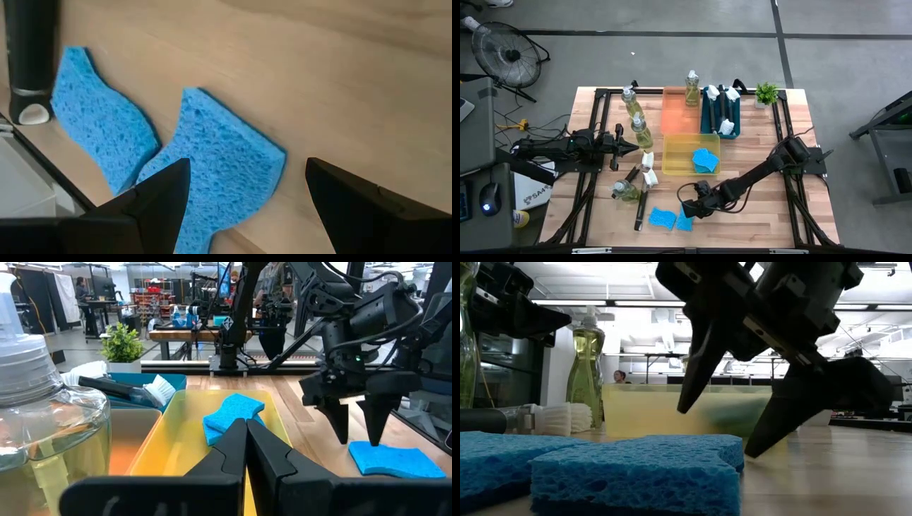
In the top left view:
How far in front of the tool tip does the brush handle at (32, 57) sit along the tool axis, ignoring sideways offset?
Approximately 10 cm
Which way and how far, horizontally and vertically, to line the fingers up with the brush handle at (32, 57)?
18 cm to the left; 4 cm up
